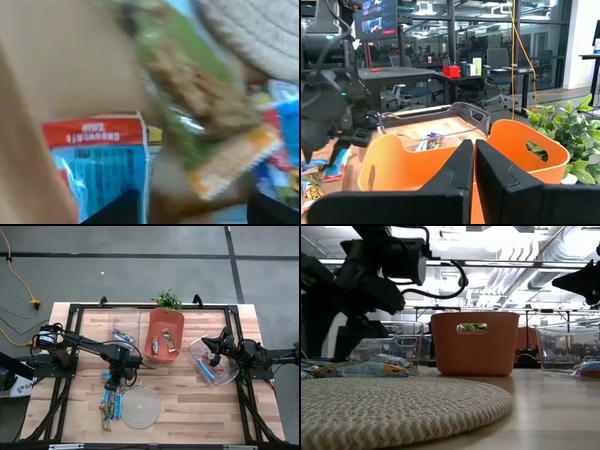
> The green-brown bar located at (193, 80): nearer than 2 cm to the end effector's fingertips? Reply YES or NO.
NO
